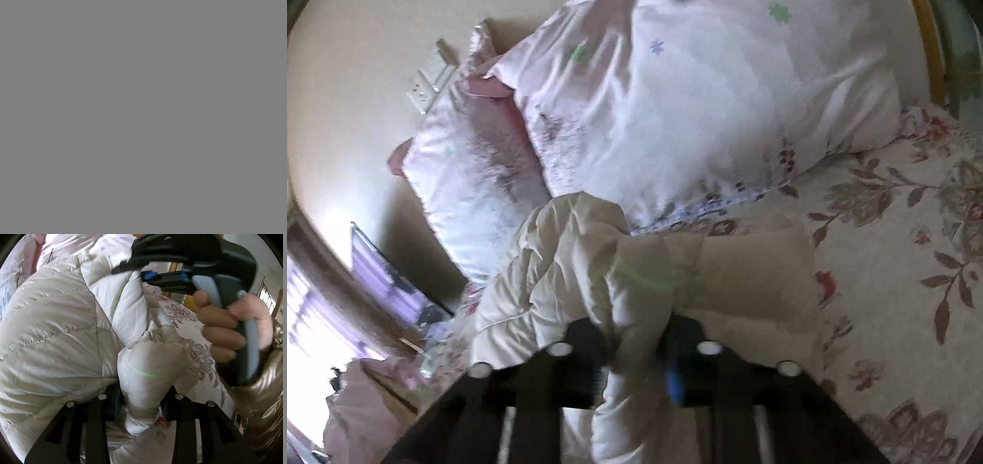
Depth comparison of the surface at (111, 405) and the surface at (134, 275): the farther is the surface at (134, 275).
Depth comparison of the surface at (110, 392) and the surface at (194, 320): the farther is the surface at (194, 320).
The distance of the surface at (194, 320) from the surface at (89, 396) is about 473 mm.
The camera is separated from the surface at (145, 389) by 72 mm.
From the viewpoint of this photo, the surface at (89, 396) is 81 mm away.
